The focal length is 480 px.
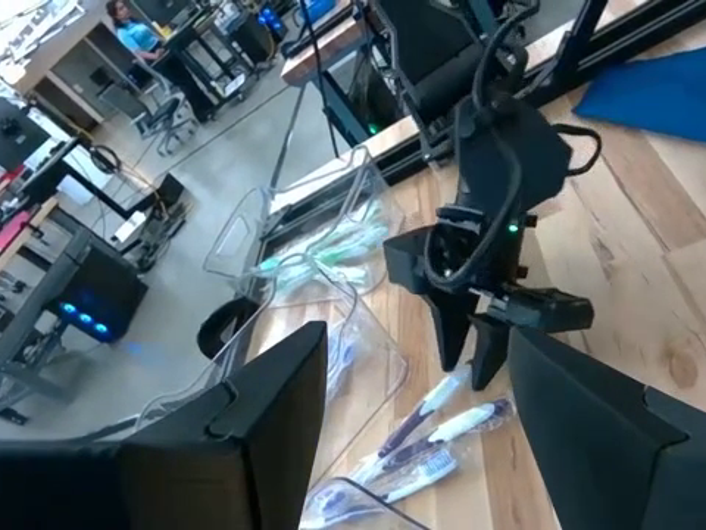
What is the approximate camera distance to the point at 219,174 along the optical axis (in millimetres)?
4382

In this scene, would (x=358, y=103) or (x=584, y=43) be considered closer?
(x=584, y=43)

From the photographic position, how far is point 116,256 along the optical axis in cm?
357.1

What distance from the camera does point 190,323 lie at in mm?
2884

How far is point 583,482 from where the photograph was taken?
0.241 feet

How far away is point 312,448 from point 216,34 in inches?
235.05

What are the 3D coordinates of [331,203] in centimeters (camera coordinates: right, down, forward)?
(-3.3, -9.7, 76.6)

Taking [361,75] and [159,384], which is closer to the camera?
[361,75]

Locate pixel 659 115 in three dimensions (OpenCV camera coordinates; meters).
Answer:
(0.312, -0.152, 0.465)

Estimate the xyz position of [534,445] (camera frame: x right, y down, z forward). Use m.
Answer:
(0.036, 0.036, 0.092)

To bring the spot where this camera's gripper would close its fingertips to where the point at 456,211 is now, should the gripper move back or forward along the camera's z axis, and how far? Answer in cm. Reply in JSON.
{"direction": "forward", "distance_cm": 24.0}

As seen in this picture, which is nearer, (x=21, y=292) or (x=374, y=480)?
(x=374, y=480)

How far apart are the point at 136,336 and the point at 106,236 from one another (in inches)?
49.79

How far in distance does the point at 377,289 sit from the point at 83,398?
3.157m

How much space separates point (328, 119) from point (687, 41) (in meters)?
1.533

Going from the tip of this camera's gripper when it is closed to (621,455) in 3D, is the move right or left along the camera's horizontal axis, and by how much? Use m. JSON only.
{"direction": "right", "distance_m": 0.021}

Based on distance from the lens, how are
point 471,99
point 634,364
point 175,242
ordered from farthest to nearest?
point 175,242
point 634,364
point 471,99

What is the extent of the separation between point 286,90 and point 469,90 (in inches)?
190.36

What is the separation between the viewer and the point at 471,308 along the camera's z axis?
0.409 m

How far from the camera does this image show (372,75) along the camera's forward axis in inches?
89.81

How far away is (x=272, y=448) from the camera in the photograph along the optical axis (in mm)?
69

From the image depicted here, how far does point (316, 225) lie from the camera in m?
0.758

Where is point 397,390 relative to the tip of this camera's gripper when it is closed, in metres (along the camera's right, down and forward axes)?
(0.028, 0.102, 0.351)

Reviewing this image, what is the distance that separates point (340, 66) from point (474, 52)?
164.9 cm

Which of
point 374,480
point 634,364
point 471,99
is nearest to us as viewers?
point 471,99

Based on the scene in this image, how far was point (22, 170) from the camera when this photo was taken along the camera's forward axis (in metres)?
3.672

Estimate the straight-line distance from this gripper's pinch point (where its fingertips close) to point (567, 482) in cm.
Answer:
4.0
